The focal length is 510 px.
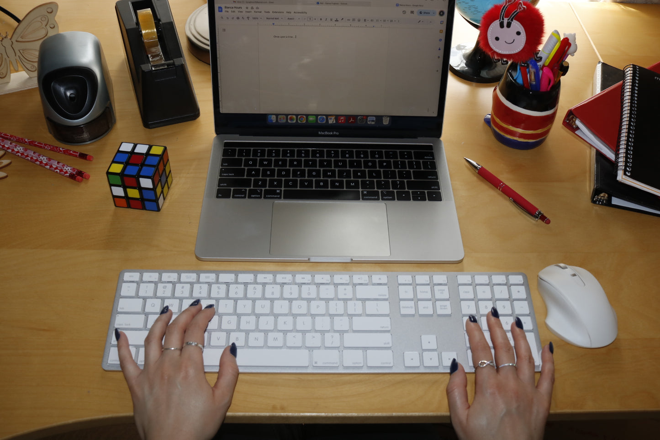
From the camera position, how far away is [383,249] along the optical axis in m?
0.81

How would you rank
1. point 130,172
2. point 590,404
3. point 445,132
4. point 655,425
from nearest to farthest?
point 590,404
point 130,172
point 445,132
point 655,425

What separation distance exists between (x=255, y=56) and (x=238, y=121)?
0.12 metres

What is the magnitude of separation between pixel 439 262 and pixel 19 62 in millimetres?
910

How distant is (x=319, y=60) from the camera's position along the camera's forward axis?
0.87 m

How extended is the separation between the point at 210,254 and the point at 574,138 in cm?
73

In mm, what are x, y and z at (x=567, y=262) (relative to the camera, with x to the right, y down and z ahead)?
(380, 69, 823)

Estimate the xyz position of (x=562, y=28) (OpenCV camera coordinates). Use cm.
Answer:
(55, -46, 122)

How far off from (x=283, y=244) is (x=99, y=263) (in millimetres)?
287

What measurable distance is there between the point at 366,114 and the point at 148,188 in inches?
15.5

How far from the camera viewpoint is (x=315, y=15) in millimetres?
841

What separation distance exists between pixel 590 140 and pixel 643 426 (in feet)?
2.46

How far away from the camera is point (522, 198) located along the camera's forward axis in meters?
0.89

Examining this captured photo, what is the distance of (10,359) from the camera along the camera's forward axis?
2.28ft

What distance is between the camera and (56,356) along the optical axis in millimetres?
700

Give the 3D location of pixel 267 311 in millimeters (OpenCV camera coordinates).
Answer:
(-89, 131, 729)

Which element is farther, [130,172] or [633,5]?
[633,5]

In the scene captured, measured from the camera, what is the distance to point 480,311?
0.75 meters

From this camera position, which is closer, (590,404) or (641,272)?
(590,404)

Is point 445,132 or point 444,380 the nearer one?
point 444,380

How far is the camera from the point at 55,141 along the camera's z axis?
96 cm

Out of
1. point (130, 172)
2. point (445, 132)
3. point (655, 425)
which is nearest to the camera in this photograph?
point (130, 172)

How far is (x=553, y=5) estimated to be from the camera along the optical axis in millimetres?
1284
